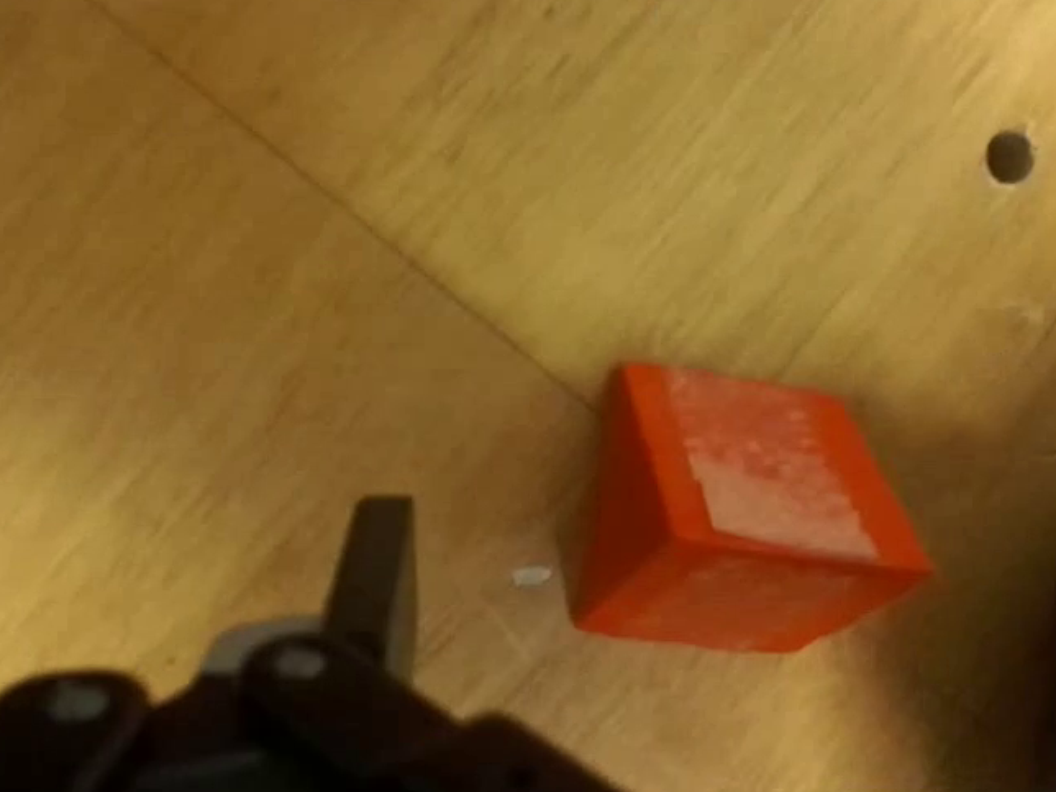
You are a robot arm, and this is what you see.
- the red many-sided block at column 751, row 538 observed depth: 16.4 centimeters
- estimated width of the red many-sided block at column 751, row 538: 5.0 centimeters
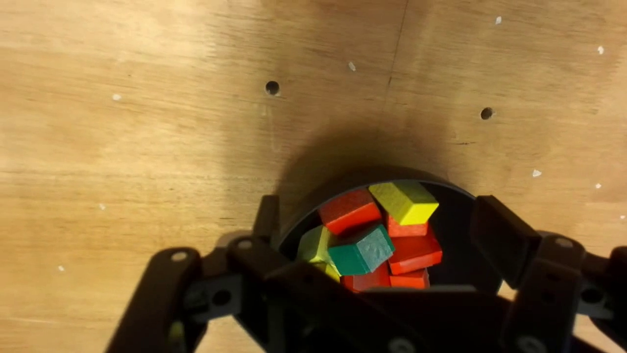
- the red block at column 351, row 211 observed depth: 24.7 centimeters
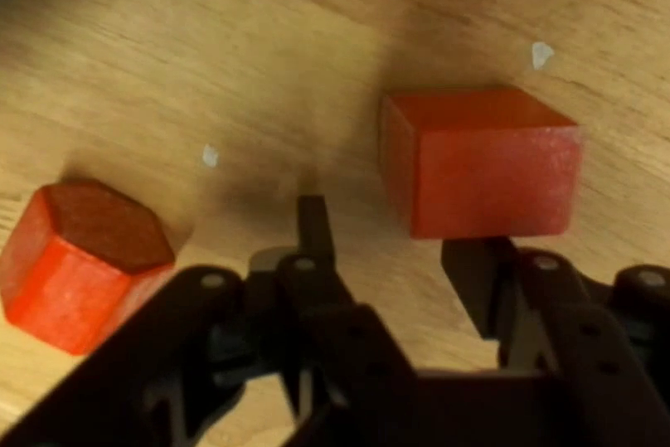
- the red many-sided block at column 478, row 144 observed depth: 12.7 centimeters
